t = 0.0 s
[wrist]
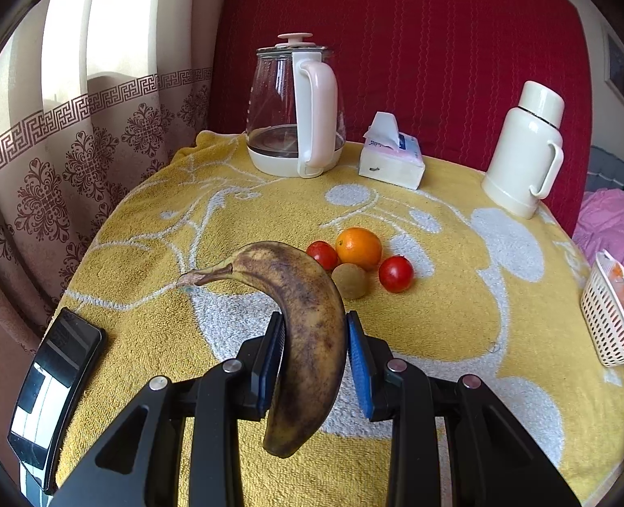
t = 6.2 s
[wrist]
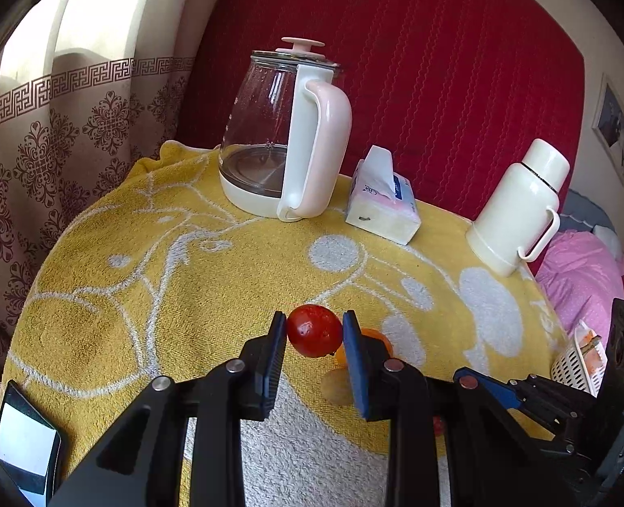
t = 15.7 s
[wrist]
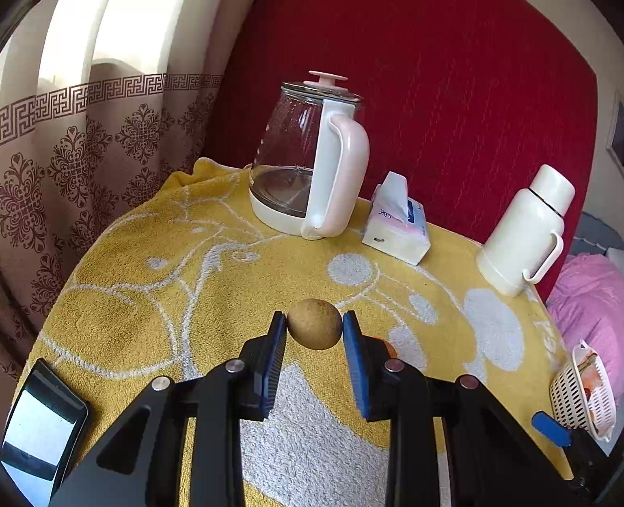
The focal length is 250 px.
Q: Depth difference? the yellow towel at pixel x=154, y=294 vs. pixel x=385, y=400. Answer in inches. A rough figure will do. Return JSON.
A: {"result_in": 5}
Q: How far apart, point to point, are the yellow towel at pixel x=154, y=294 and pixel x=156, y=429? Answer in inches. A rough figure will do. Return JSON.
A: {"result_in": 7}
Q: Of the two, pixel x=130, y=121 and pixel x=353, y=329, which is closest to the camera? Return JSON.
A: {"result": "pixel x=353, y=329"}
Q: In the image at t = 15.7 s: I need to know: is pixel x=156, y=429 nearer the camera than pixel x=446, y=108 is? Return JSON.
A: {"result": true}
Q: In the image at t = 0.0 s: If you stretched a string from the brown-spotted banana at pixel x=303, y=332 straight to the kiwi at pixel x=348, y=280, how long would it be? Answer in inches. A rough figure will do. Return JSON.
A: {"result_in": 3}
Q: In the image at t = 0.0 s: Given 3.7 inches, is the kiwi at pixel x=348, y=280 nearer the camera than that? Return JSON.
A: {"result": false}
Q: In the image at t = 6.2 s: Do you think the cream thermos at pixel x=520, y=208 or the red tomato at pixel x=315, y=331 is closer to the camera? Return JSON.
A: {"result": "red tomato"}
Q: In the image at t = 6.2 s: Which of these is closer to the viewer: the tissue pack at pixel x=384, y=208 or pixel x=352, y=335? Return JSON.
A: {"result": "pixel x=352, y=335"}
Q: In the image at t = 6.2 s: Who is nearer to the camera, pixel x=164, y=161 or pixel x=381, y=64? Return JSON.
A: {"result": "pixel x=164, y=161"}
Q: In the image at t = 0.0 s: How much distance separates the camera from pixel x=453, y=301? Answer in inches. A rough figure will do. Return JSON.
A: {"result_in": 8}
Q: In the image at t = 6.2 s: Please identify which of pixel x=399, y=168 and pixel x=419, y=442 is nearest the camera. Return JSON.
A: {"result": "pixel x=419, y=442"}
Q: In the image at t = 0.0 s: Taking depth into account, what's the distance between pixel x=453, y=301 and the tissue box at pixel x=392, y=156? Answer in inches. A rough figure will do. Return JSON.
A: {"result_in": 8}
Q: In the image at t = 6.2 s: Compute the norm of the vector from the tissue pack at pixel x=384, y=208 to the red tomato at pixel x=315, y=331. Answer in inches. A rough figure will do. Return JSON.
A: {"result_in": 8}
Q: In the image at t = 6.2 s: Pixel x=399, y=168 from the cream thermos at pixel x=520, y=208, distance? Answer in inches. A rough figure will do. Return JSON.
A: {"result_in": 21}
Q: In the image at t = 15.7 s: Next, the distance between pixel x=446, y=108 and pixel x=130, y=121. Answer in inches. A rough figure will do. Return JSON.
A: {"result_in": 37}
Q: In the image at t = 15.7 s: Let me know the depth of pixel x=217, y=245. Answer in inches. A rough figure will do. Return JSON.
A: {"result_in": 10}
